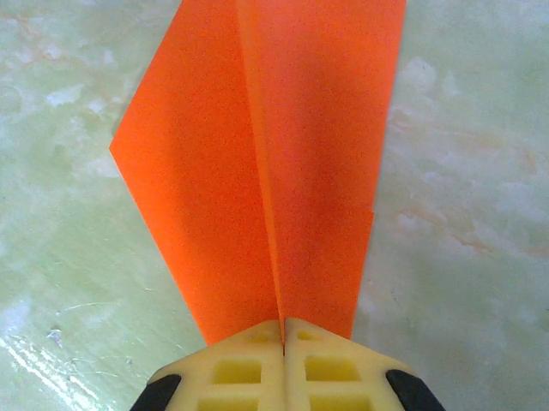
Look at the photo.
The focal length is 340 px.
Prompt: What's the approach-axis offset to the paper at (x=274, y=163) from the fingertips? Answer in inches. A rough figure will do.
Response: 2

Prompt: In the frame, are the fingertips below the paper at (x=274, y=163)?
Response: Yes

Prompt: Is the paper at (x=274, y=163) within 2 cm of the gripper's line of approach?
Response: No

